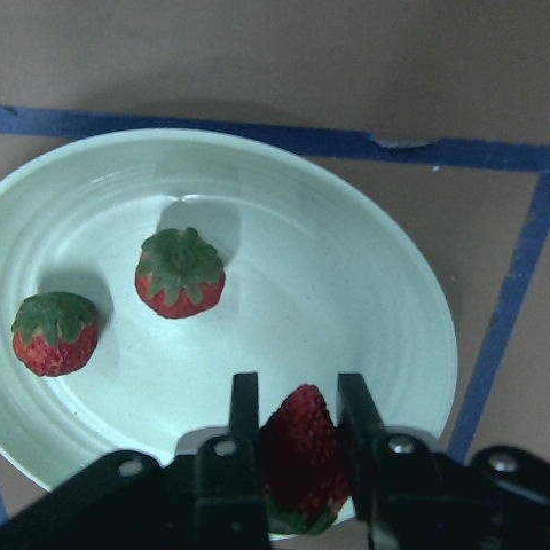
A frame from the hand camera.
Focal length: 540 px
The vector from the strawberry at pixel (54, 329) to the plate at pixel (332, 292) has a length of 10cm.
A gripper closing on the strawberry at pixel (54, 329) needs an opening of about 3cm.
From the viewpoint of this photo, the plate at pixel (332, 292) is 20cm away.
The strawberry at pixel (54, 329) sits 20cm from the camera.
